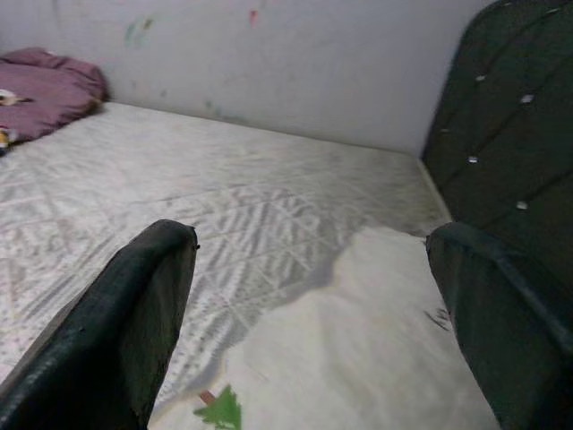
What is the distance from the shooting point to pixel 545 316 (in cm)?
6.2

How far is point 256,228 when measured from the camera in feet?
2.670

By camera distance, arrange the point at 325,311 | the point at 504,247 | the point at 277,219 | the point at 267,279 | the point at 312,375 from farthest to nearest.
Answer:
1. the point at 277,219
2. the point at 267,279
3. the point at 325,311
4. the point at 312,375
5. the point at 504,247

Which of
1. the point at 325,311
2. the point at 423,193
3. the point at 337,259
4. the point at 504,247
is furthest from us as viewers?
the point at 423,193

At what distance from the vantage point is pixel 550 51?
684 mm

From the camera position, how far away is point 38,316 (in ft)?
1.788

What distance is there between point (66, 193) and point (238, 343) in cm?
64.6

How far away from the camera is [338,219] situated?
891 mm

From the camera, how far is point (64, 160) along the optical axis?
0.966 metres

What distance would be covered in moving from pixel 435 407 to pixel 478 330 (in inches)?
12.23

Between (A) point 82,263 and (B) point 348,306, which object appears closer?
(B) point 348,306

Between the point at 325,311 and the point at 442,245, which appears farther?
the point at 325,311

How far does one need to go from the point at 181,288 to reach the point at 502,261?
7.3 centimetres

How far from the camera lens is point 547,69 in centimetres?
68.0

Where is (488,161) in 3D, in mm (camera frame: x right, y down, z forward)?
(455, -113, 826)

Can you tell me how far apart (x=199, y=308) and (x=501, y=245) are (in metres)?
0.573

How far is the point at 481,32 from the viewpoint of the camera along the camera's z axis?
0.993 meters

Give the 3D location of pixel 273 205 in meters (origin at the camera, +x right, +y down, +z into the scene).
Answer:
(-0.033, -0.015, 0.906)

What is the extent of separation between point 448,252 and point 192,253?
0.068m

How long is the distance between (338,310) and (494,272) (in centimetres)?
36.6

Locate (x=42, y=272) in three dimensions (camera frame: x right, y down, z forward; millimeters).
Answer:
(-416, 104, 623)

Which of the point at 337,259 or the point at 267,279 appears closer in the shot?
the point at 337,259

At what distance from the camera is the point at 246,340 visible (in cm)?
41.9
